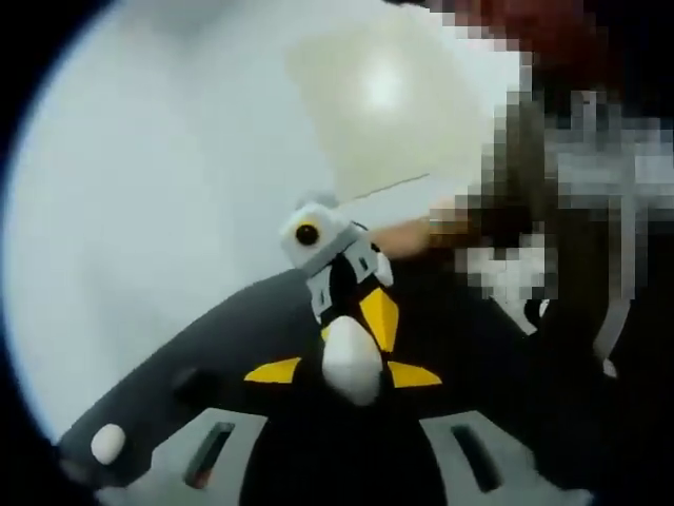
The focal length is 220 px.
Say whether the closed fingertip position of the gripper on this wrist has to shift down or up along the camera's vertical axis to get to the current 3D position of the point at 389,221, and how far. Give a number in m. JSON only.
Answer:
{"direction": "up", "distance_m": 0.173}

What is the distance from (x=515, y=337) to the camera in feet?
0.344

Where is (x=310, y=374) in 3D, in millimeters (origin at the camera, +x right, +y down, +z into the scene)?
(-16, 57, 99)

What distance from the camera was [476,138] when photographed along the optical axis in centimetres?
56.9

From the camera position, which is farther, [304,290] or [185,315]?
[185,315]

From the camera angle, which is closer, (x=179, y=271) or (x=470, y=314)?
(x=470, y=314)

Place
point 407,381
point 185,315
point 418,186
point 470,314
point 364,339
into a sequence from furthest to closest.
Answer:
point 418,186 → point 185,315 → point 470,314 → point 364,339 → point 407,381

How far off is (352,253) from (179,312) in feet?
1.958

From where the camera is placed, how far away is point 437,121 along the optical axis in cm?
57.5

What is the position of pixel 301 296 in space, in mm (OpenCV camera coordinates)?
(-74, 67, 392)

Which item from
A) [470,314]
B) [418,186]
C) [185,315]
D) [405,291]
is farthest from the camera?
[418,186]

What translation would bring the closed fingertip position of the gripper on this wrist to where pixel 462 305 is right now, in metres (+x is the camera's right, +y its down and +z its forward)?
(0.107, -0.011, 0.047)

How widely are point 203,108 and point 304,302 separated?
89.2 cm

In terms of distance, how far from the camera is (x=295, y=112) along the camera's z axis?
0.625 meters

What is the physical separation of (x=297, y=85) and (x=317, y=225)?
2.277ft

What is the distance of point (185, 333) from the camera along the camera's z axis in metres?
0.451

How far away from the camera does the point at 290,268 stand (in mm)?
793

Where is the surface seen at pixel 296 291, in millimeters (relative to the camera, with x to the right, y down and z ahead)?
(-95, 65, 446)

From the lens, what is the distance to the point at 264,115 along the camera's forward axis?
632 mm

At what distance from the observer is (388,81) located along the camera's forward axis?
555 mm

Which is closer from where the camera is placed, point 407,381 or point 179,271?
point 407,381

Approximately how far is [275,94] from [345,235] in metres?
0.719

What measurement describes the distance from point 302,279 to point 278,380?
1.501ft

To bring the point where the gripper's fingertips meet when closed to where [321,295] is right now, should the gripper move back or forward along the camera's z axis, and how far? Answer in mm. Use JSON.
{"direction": "forward", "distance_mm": 92}

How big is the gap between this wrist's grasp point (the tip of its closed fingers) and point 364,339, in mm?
17

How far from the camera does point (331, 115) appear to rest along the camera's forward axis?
2.034ft

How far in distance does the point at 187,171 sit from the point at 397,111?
0.768 m
